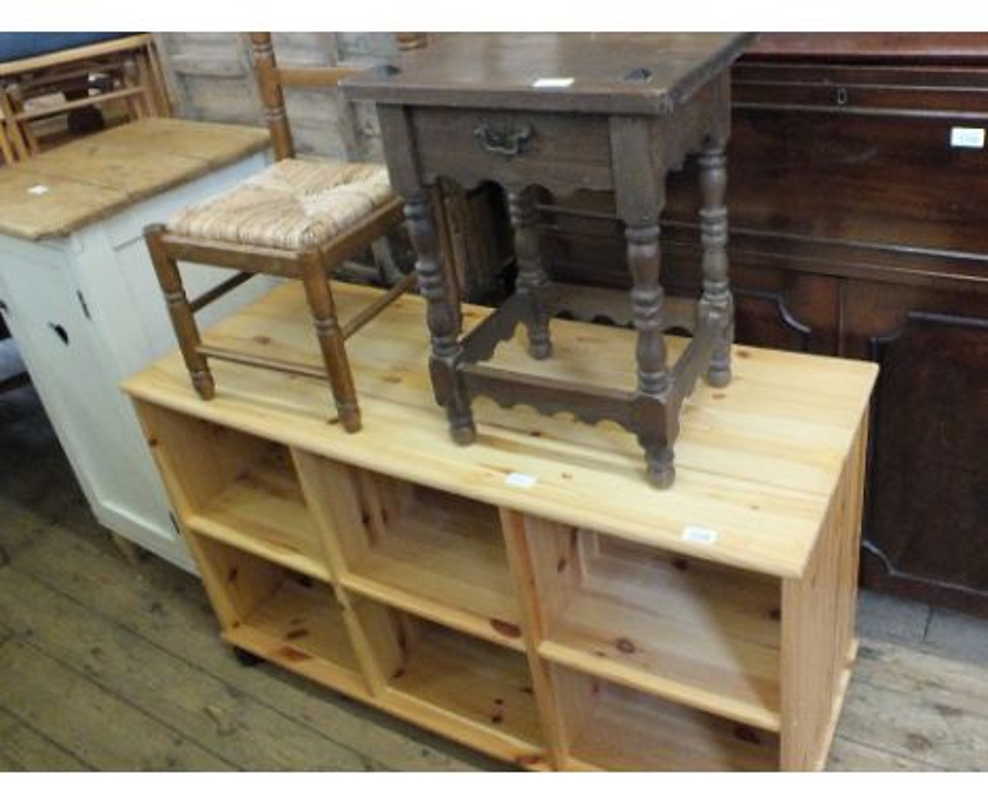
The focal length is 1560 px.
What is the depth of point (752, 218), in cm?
265.0
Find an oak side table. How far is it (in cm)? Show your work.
Location: (566, 152)
Endpoints: (524, 39), (659, 486)
Size in pixels = √((659 − 524)² + (486 − 39)²) = 467 px
Physical size ≈ 66.7 cm
Depth = focal length × physical size / size in pixels = 1560 × 66.7 / 467 = 222.8 cm
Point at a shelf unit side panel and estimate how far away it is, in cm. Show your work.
Location: (820, 627)
Endpoints: (794, 766), (862, 420)
Size in pixels = √((862 − 794)² + (766 − 420)²) = 353 px
Physical size ≈ 57.7 cm
Depth = focal length × physical size / size in pixels = 1560 × 57.7 / 353 = 255.0 cm
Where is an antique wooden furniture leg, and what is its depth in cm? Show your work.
Location: (644, 288)
Endpoints: (628, 119), (661, 486)
Size in pixels = √((661 − 628)² + (486 − 119)²) = 368 px
Physical size ≈ 51.9 cm
Depth = focal length × physical size / size in pixels = 1560 × 51.9 / 368 = 220.0 cm
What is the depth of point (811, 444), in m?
2.427
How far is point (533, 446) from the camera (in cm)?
251.3
